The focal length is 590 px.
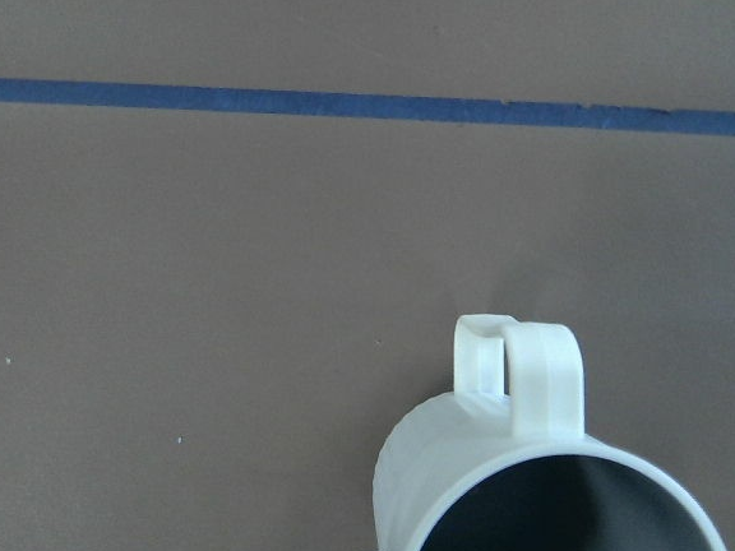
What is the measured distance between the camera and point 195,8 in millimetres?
244

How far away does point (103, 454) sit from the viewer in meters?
0.243

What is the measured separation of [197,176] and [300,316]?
0.236 feet

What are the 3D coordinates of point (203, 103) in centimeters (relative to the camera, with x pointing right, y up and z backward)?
(-6.8, 7.1, -24.4)

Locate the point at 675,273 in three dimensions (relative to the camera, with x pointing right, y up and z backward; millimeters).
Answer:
(125, 1, -243)

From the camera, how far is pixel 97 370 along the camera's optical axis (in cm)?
24.3

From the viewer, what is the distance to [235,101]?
244 mm

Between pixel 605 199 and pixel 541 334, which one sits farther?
pixel 605 199

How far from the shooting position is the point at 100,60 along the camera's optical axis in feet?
0.800

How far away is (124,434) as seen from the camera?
9.57 inches

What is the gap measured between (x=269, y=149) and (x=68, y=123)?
0.279 ft

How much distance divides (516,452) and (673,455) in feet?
0.387

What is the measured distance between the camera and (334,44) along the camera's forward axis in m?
0.244

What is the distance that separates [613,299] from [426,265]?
0.251 feet

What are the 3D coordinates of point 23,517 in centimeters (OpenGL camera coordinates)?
(-14.3, -10.1, -24.3)

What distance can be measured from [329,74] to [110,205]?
0.106 meters

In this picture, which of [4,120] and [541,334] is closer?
[541,334]

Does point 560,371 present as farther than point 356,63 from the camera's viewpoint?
No

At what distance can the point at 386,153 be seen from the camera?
9.59 inches

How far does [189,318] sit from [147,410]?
4.2cm

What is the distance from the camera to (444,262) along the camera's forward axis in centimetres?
24.3
